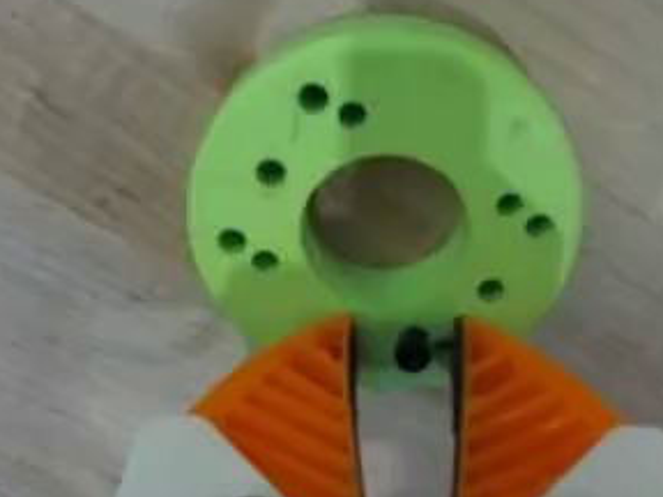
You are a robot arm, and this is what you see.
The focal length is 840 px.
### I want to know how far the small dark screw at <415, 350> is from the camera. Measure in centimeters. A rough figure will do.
19

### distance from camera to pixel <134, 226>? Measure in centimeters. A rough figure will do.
21

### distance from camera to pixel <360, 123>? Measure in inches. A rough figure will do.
7

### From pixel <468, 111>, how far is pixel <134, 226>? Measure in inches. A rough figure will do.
3

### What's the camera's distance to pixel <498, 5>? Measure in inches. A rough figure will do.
7

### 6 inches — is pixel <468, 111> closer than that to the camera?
no

